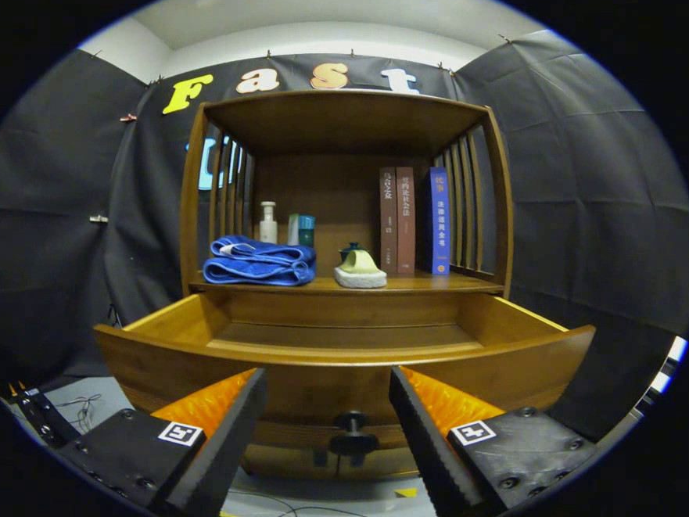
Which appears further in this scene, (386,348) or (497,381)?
(386,348)

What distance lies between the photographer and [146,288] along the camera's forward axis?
3.232 feet

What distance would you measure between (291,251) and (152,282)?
103.1 cm

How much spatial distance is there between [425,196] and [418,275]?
23.5 cm

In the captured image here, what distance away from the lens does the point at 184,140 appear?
3.125 ft

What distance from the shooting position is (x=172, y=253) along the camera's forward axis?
0.984 metres

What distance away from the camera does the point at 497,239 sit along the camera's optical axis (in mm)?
393

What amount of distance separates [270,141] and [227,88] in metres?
0.928

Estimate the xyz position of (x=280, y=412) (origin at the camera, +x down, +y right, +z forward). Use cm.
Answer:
(13.2, -4.7, 15.5)

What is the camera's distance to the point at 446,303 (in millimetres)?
487

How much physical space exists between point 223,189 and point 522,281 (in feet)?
3.535

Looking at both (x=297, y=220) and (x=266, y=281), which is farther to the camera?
(x=297, y=220)

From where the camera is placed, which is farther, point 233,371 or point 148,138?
point 148,138

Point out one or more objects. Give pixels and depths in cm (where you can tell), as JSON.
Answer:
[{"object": "drawer", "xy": [340, 358]}, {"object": "folded blue towel", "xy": [257, 268], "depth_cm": 38.2}, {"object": "wooden cabinet", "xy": [345, 213], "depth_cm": 71.4}, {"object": "small teal-capped container", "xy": [303, 230], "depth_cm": 59.6}, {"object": "white pump bottle", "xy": [267, 223], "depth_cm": 59.2}, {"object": "small dark pot", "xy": [353, 251]}]

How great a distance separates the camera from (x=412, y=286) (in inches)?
15.46

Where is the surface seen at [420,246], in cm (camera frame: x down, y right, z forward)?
(-3.6, 19.7, 64.4)

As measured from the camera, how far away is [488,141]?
0.384m

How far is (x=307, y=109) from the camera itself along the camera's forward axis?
417 mm
